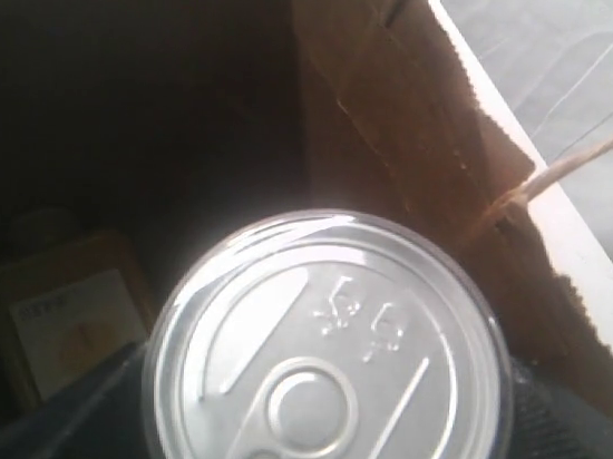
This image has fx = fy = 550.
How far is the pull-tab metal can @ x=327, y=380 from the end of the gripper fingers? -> 1.3 inches
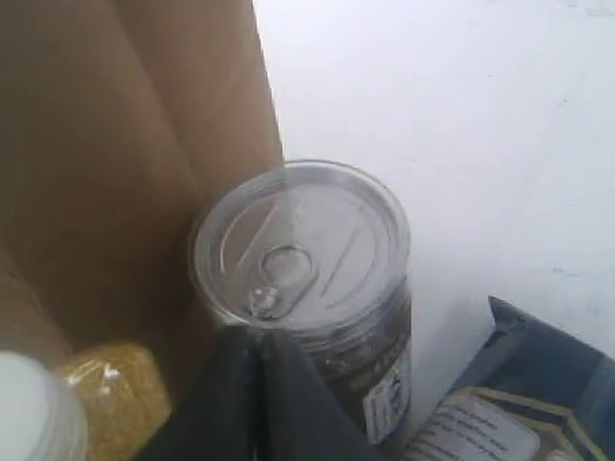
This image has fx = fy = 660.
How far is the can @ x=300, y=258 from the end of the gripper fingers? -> 4.0 inches
